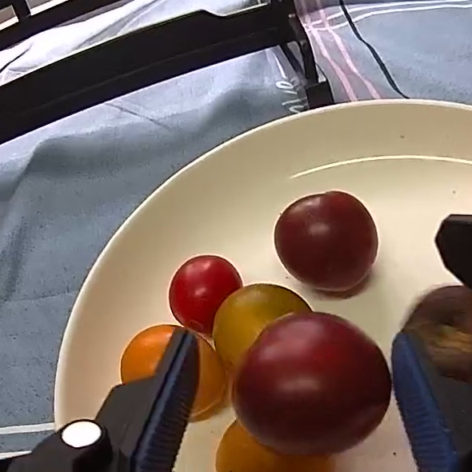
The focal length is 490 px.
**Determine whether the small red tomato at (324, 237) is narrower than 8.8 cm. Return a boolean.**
True

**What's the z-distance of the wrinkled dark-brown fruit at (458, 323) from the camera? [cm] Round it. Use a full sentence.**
In camera coordinates, the wrinkled dark-brown fruit at (458, 323) has a depth of 14 cm.

